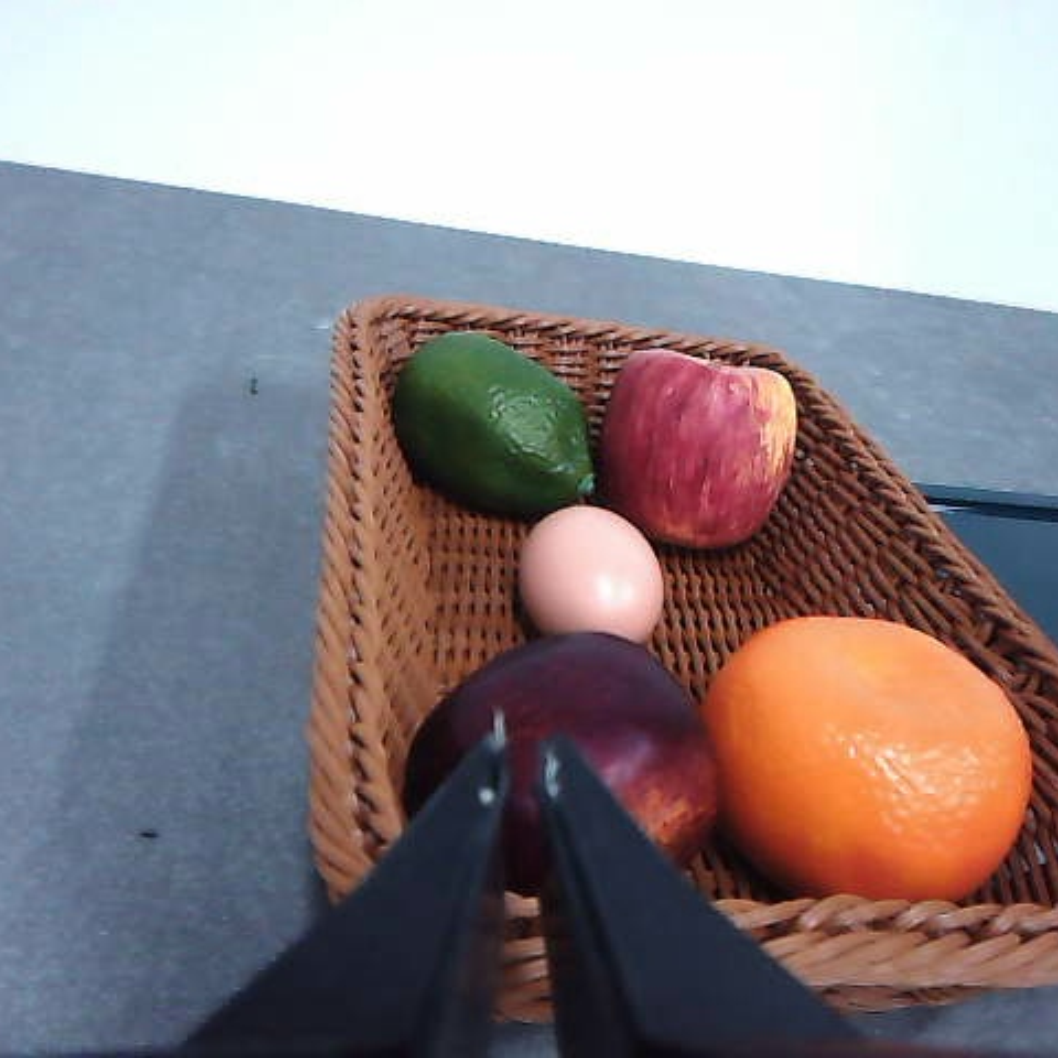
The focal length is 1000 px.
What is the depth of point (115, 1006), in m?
0.208
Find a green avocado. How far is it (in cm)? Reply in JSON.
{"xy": [490, 426], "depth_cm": 35.0}
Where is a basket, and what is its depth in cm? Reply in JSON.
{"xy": [378, 618], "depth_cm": 23.2}
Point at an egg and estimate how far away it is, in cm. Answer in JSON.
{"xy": [594, 576], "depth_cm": 29.1}
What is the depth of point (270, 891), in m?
0.237
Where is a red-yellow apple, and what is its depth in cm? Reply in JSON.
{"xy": [695, 450], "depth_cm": 34.3}
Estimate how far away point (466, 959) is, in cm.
8.4
